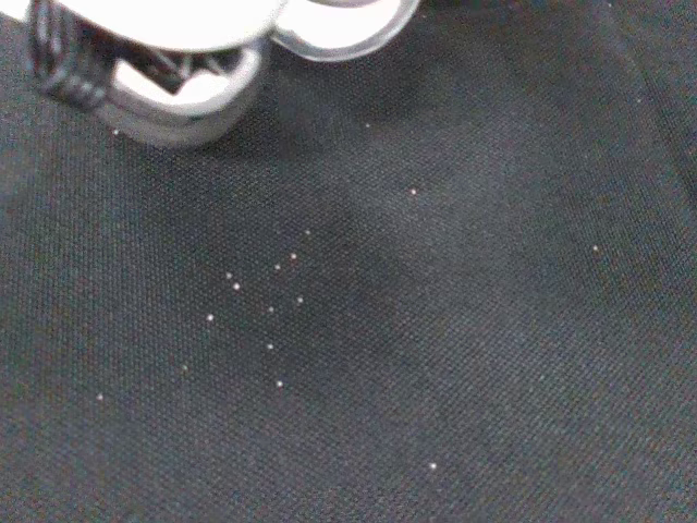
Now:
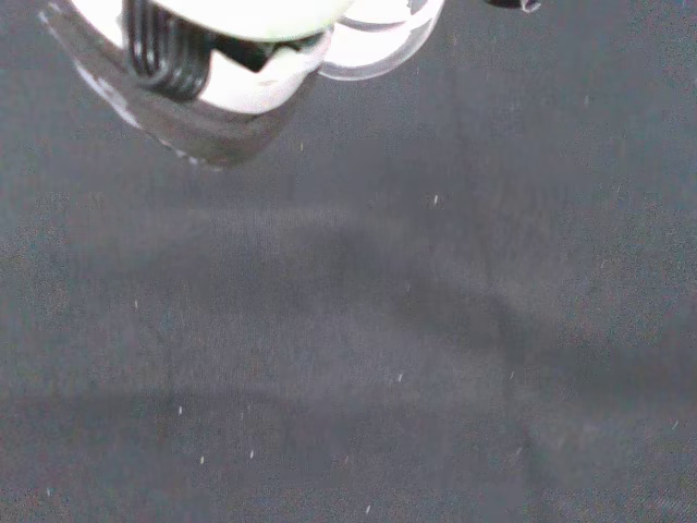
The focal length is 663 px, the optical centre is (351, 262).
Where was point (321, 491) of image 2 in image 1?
[325, 180]
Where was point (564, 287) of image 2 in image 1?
out of view
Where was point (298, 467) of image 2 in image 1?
[282, 147]
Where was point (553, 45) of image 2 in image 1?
out of view
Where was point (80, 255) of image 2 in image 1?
out of view
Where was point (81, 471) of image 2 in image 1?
out of view
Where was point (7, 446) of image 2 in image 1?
out of view
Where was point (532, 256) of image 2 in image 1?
out of view
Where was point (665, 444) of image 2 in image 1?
out of view
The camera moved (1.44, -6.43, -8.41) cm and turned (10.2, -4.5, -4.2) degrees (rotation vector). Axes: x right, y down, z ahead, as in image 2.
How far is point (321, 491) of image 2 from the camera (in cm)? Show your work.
Match in image 1: (325, 180)
Lens distortion: small
Corrected for the turn = (325, 180) rotated by (-10.2, 4.5, 4.2) degrees = (379, 299)
Parallax in y = 299 - 491 = -192 px
Pixels from centre = 299 - 262 = 37 px
Depth = (focal length * move down - pixels from centre * move ahead) / parallax = (663 * (-6.43) - 37 * (-8.41)) / (-192) = (-4263.09 - (-311.17)) / (-192) = -3951.92 / (-192) = 20.6 cm
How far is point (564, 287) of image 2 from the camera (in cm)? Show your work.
Match in image 1: out of view, so can't triangulate
Depth by eye: about 26.0 cm
